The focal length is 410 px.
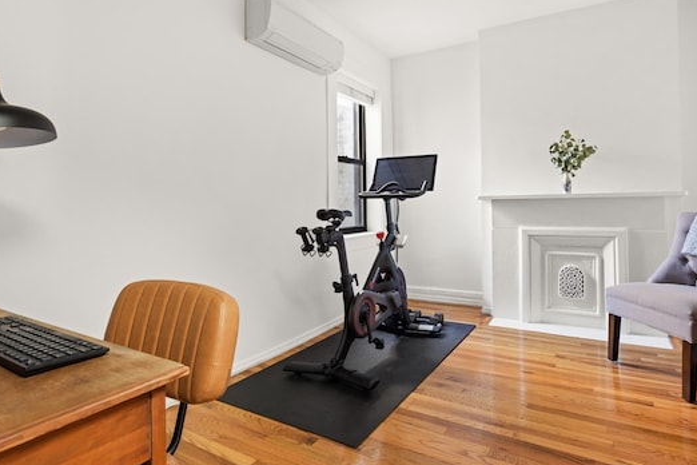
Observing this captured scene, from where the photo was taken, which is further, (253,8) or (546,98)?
(546,98)

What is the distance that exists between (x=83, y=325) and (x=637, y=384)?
284cm

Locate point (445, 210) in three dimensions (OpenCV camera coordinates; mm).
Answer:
(1028, -237, 4254)

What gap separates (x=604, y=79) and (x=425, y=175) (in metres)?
1.77

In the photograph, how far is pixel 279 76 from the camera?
2976 mm

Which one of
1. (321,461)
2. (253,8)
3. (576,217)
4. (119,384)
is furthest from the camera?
(576,217)

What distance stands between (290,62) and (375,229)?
1.92 m

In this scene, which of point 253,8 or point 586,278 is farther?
point 586,278

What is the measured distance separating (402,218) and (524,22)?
222 centimetres

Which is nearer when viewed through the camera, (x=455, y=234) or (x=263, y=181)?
(x=263, y=181)

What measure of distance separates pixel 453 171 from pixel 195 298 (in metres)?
3.46

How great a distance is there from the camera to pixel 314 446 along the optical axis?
1801mm

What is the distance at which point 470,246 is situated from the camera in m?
4.12

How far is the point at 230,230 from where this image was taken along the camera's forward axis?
8.63 feet

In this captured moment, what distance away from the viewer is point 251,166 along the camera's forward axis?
2767 millimetres

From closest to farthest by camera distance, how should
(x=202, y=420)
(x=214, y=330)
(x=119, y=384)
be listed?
(x=119, y=384)
(x=214, y=330)
(x=202, y=420)

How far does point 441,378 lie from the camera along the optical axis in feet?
7.97

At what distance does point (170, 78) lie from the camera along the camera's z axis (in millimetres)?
2264

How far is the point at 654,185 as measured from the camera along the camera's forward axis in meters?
3.10

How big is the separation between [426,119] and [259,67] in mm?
2063

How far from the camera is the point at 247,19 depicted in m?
2.68

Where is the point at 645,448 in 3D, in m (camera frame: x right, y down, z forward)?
(1.23, 0.89, 1.64)

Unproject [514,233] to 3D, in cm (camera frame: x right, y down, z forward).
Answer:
(145, 0, 347)
